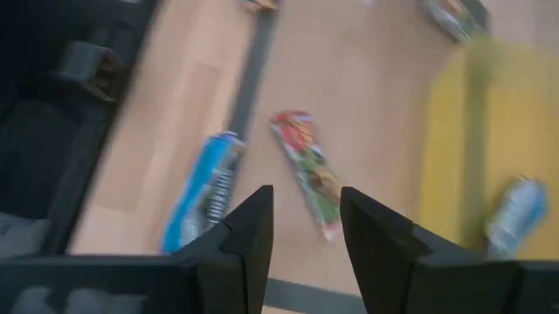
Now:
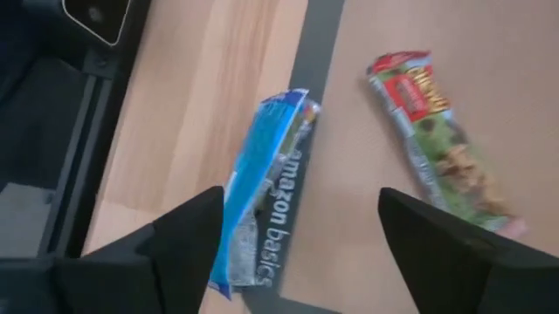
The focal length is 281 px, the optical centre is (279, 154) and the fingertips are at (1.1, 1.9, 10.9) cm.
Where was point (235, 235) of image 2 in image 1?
[185, 220]
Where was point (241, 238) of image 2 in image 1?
[190, 222]
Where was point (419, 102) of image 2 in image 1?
[300, 140]
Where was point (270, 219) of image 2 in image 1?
[208, 213]
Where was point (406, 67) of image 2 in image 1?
[294, 120]
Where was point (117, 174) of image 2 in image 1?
[103, 188]
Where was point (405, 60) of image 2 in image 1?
[294, 116]
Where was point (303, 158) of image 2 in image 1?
[233, 175]
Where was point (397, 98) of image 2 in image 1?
[288, 139]
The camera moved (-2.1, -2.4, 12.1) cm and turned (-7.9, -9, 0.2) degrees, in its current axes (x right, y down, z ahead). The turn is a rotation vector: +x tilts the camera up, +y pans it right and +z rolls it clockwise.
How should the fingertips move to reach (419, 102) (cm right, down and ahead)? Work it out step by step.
Match in image 1: (300, 140)
Lens distortion: small
Corrected for the turn = (300, 140) rotated by (7.9, 9, -0.2) degrees = (346, 100)
Parallax in x = 346 - 419 = -73 px
Pixels from centre = 346 - 279 = 67 px
Depth = (focal length × move right - pixels from centre × move ahead) / parallax = (281 × (-2.1) - 67 × 12.1) / (-73) = (-590.1 - 810.7) / (-73) = -1400.8 / (-73) = 19.2 cm
Right of the camera = (x - centre x) × depth / focal length = (419 - 279) × 19.2 / 281 = 9.6 cm
Down from the camera = (y - centre y) × depth / focal length = (102 - 154) × 19.2 / 281 = -3.6 cm
From the fingertips = (right, down, depth) - fingertips = (9.6, -3.6, 19.2) - (1.1, 1.9, 10.9) = (8.5, -5.5, 8.3) cm
Between the fingers? no
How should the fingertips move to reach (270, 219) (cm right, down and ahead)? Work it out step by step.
Match in image 1: (208, 213)
Lens distortion: small
Corrected for the turn = (208, 213) rotated by (7.9, 9, -0.2) degrees = (255, 173)
Parallax in y = 173 - 219 = -46 px
Pixels from centre = 173 - 154 = 19 px
Depth = (focal length × move down - pixels from centre × move ahead) / parallax = (281 × (-2.4) - 19 × 12.1) / (-46) = (-674.4 - 229.9) / (-46) = -904.3 / (-46) = 19.7 cm
Right of the camera = (x - centre x) × depth / focal length = (270 - 279) × 19.7 / 281 = -0.6 cm
Down from the camera = (y - centre y) × depth / focal length = (219 - 154) × 19.7 / 281 = 4.6 cm
From the fingertips = (right, down, depth) - fingertips = (-0.6, 4.6, 19.7) - (1.1, 1.9, 10.9) = (-1.7, 2.7, 8.8) cm
Between the fingers? no
